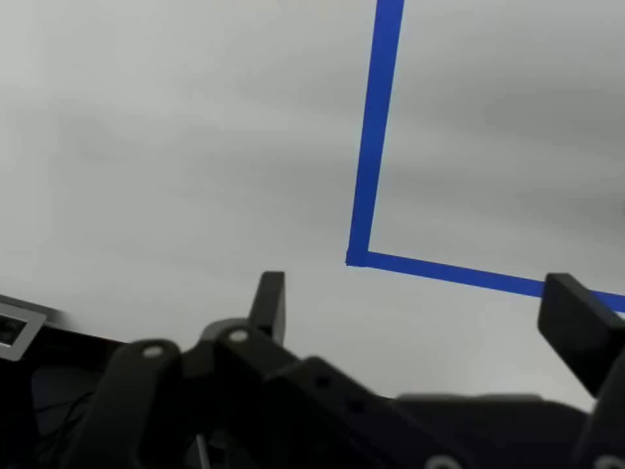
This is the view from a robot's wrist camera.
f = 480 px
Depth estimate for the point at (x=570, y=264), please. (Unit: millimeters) 509 millimeters.
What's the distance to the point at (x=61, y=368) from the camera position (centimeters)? 84.4 centimeters.
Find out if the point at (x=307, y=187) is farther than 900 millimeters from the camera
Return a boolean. False
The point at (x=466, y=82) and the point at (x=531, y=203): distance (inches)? 5.7 inches.
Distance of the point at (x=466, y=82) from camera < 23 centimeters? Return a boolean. False
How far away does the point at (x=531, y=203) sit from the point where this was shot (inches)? 18.9 inches.
